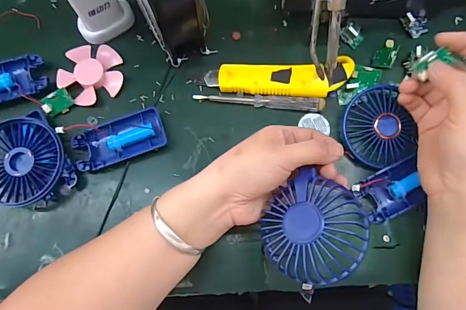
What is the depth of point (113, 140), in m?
0.351
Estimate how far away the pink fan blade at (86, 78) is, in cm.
37.8
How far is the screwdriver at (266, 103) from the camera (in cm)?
36.7
